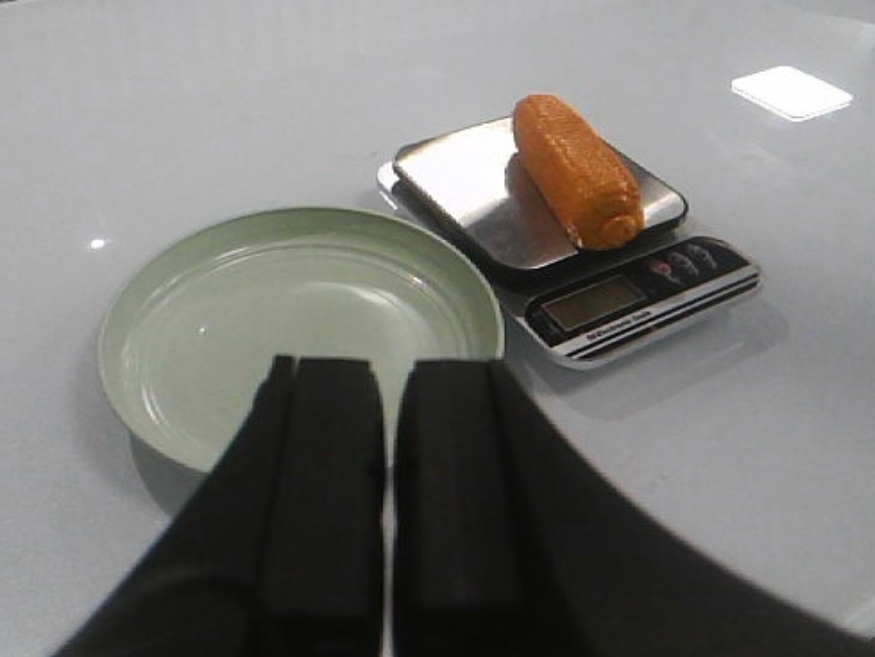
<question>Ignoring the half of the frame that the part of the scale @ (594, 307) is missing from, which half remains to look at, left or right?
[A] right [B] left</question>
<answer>A</answer>
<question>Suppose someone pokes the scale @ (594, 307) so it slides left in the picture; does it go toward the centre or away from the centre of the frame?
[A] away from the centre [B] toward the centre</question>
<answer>B</answer>
